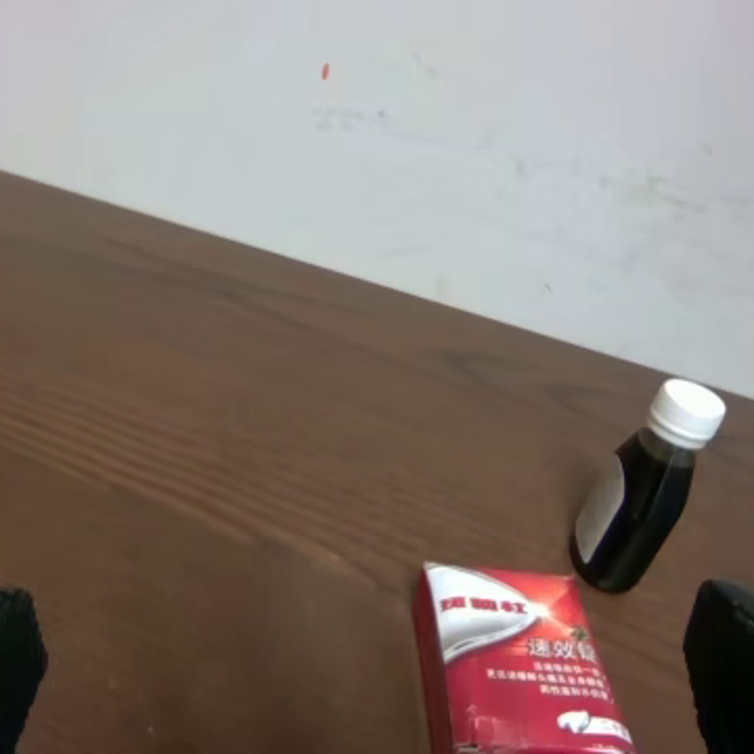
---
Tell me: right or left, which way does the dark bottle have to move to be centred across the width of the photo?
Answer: left
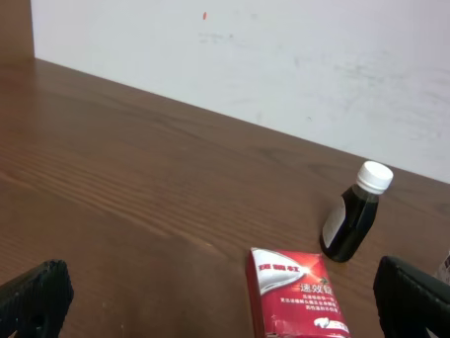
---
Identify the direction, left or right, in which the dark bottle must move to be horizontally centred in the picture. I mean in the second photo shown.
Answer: left
